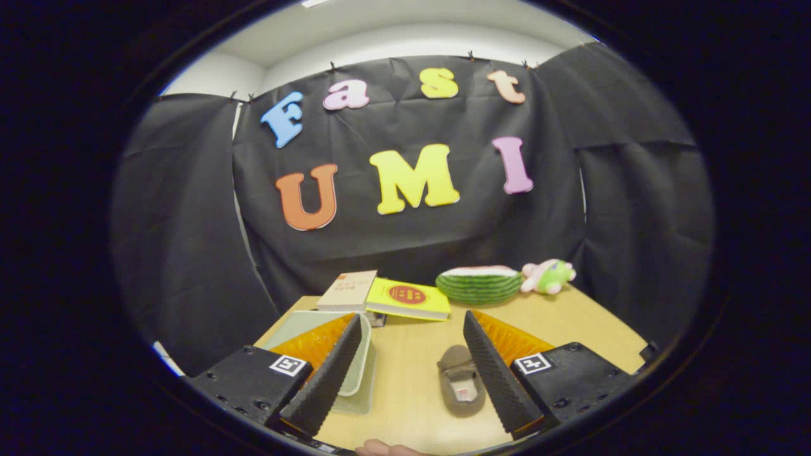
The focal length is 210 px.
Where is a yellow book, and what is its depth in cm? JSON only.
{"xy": [398, 298], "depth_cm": 61.7}
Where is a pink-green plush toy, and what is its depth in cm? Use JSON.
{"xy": [547, 274], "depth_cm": 56.9}
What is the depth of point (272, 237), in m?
0.89
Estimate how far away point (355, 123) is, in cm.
84.3
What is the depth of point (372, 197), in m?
0.88
